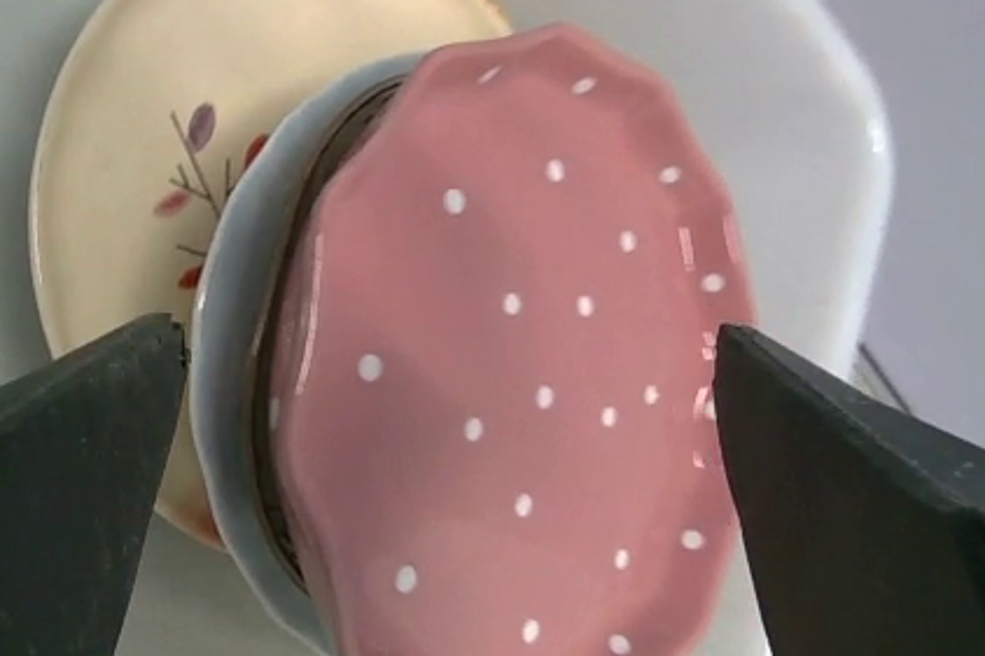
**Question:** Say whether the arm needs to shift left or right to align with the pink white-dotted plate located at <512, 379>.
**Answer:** Right.

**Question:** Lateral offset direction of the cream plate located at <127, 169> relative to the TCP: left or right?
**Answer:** Left.

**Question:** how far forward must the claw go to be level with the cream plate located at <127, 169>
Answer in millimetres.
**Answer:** 91 millimetres.

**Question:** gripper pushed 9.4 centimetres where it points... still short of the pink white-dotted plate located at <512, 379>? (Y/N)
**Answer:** N.

